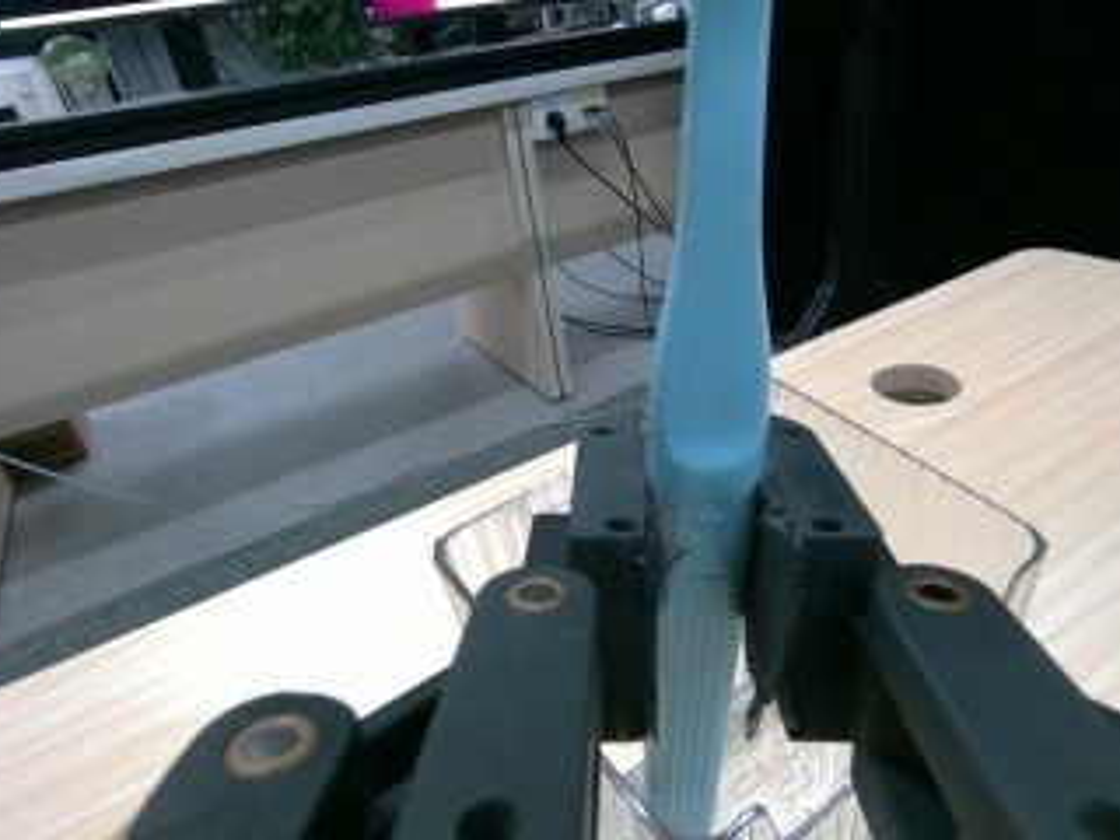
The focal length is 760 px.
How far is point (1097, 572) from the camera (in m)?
0.298
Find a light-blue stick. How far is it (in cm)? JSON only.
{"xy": [708, 369], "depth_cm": 8.1}
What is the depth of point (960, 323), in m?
0.508
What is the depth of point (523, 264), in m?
1.673
